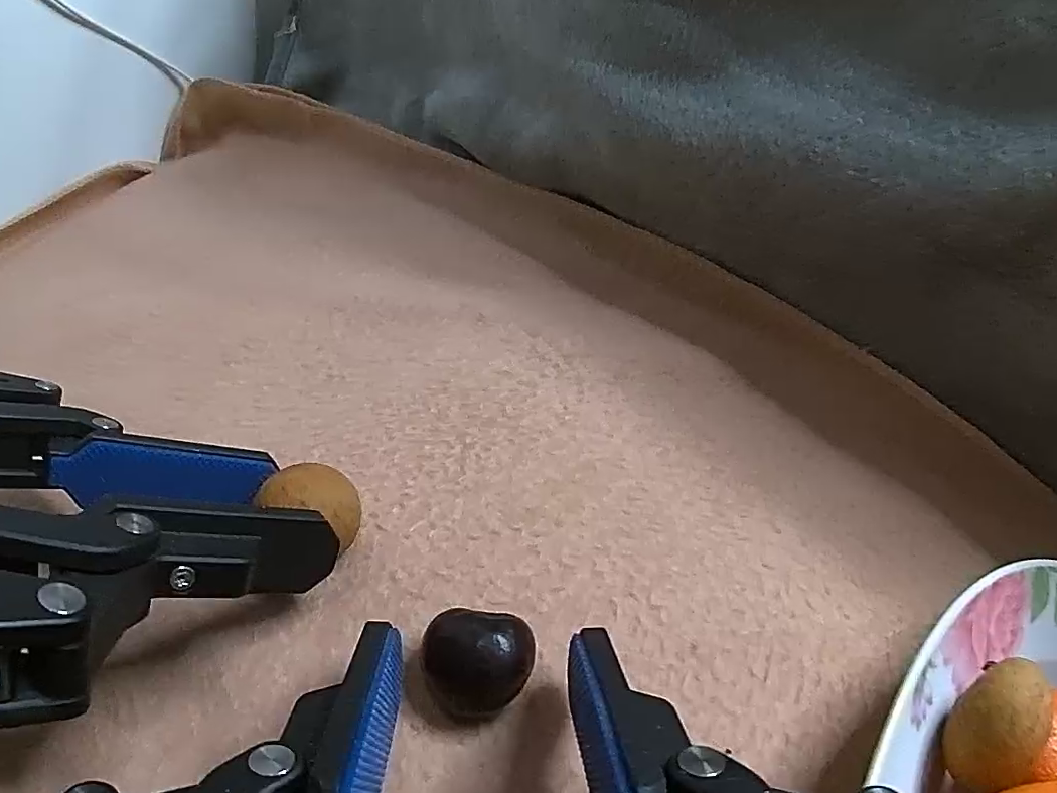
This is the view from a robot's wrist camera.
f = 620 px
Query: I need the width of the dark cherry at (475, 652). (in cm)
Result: I'd put it at 2.2 cm.
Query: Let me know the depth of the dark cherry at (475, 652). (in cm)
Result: About 11.9 cm from the camera.
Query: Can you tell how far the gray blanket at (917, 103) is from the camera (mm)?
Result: Roughly 113 mm.
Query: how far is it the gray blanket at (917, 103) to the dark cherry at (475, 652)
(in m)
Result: 0.183 m
